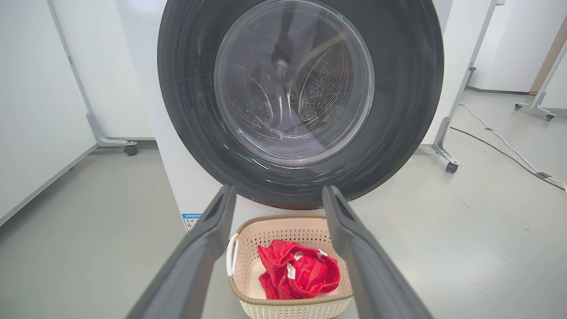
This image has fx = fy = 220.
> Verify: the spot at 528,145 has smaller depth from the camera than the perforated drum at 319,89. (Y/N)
N
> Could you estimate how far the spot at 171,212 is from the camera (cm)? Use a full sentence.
The z-distance from the camera to the spot at 171,212 is 75.3 centimetres.
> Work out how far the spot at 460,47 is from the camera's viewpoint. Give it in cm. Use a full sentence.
The spot at 460,47 sits 87.7 centimetres from the camera.
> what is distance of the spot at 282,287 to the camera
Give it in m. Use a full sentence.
The spot at 282,287 appears at a camera distance of 0.422 metres.
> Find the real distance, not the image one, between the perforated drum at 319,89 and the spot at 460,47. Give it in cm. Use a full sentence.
A string stretched from the perforated drum at 319,89 to the spot at 460,47 would measure 83.7 centimetres.
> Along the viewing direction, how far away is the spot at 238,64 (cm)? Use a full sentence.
Seen from the camera, the spot at 238,64 lies at a depth of 42.8 centimetres.
